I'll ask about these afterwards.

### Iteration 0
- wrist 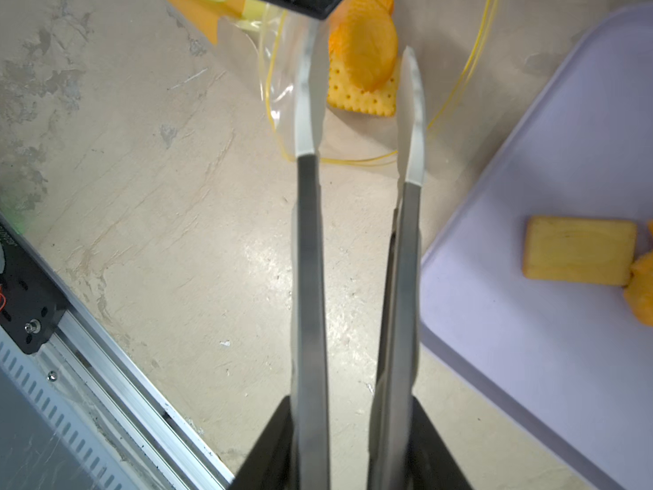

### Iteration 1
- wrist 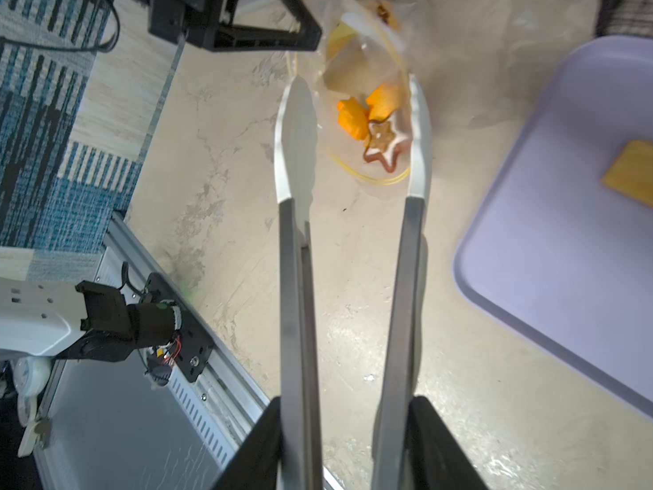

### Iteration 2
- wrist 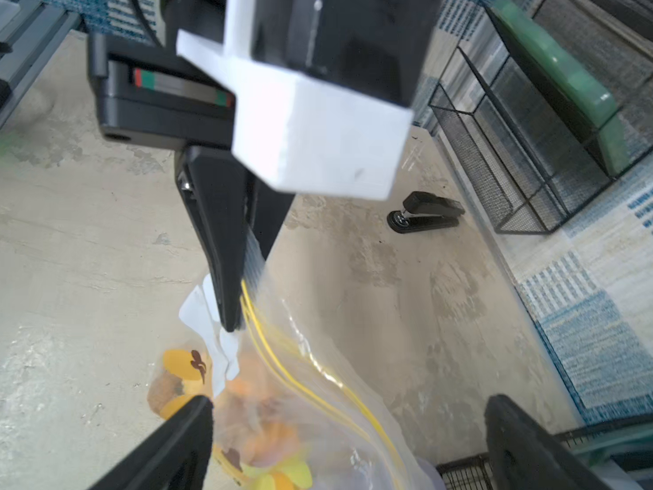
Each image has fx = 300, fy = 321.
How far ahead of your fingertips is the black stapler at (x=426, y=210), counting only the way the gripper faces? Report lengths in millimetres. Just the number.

399

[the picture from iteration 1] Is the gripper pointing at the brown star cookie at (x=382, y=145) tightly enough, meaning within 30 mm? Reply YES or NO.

NO

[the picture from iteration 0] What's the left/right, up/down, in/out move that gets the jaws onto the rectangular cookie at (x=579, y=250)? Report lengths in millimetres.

right 136, then up 6, then forward 98

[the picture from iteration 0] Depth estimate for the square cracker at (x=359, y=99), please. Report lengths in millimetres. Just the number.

183

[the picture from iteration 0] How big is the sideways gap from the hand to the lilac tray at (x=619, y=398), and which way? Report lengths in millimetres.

right 169

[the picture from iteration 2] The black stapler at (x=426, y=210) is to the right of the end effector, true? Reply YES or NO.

YES

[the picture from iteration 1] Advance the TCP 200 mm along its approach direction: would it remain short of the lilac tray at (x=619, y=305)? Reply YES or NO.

NO

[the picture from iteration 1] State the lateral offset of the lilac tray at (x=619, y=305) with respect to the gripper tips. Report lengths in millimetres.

right 199

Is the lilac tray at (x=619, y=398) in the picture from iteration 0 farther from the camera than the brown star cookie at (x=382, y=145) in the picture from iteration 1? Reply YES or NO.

NO

